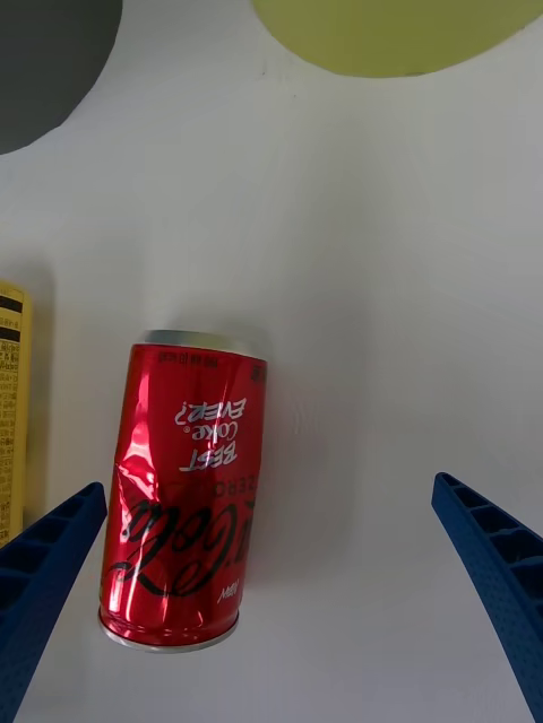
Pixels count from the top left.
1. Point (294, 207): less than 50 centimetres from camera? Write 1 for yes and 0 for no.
1
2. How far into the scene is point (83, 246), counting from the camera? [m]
It's about 0.224 metres away.
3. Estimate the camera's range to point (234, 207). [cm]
It's about 20.7 centimetres away.
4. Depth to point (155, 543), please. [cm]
Around 14.3 centimetres.
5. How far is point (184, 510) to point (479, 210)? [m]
It comes to 0.163 metres.
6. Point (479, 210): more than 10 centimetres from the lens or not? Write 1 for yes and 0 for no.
1
